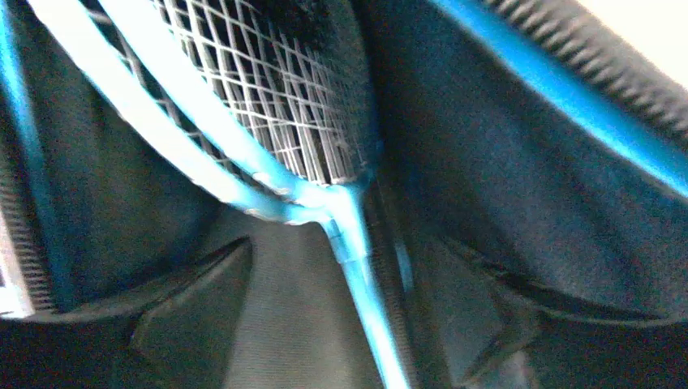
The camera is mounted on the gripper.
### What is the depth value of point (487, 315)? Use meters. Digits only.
0.089

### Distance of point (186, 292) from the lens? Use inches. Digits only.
3.4

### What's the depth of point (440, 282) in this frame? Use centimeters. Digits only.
13.2

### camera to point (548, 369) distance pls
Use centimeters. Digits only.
6.3

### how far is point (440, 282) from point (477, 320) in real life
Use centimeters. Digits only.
3.7

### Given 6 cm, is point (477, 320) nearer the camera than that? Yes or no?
No.

